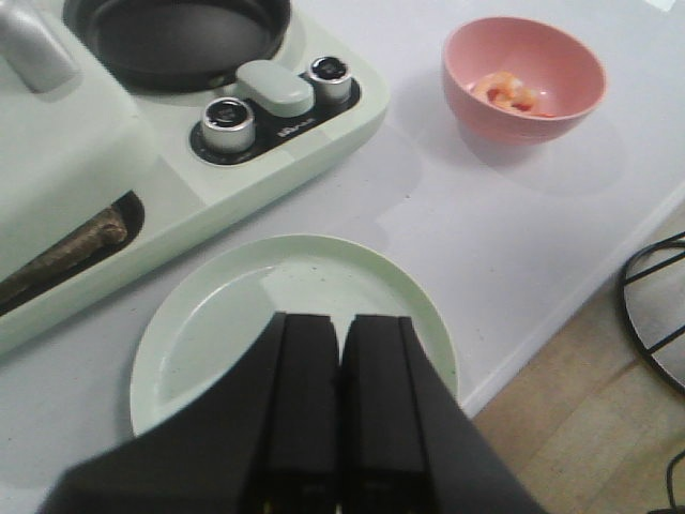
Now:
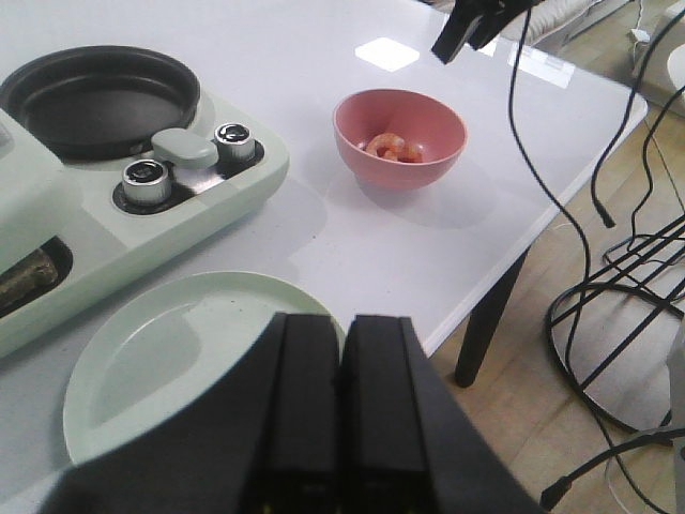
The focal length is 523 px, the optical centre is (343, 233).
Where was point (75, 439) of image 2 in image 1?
[142, 415]
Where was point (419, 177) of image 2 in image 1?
[538, 132]
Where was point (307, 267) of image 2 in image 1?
[399, 233]
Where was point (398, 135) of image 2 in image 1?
[516, 76]
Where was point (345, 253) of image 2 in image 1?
[442, 219]
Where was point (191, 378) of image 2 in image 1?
hidden
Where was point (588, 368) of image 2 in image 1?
[659, 332]
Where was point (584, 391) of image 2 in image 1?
[653, 355]
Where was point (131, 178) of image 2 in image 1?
[211, 120]
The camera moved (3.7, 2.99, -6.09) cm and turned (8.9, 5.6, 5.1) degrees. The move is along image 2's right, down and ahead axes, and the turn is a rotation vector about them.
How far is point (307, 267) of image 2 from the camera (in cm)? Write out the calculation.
In image 1: (399, 233)
Lens distortion: small
Corrected for the turn = (399, 233) rotated by (-8.9, -5.6, -5.1) degrees = (351, 312)
Parallax in y = 312 − 267 = 45 px
Pixels from centre = 312 − 233 = 79 px
Depth = (focal length × move down − pixels from centre × move ahead) / parallax = (523 × 2.99 − 79 × (-6.09)) / 45 = (1563.77 − (-481.11)) / 45 = 2044.88 / 45 = 45.4 cm
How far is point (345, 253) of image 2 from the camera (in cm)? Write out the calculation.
In image 1: (442, 219)
Lens distortion: small
Corrected for the turn = (442, 219) rotated by (-8.9, -5.6, -5.1) degrees = (392, 294)
Parallax in x = 392 − 345 = 47 px
Pixels from centre = 392 − 343 = 49 px
Depth = (focal length × move right − pixels from centre × move ahead) / parallax = (523 × 3.7 − 49 × (-6.09)) / 47 = (1935.1 − (-298.41)) / 47 = 2233.51 / 47 = 47.5 cm
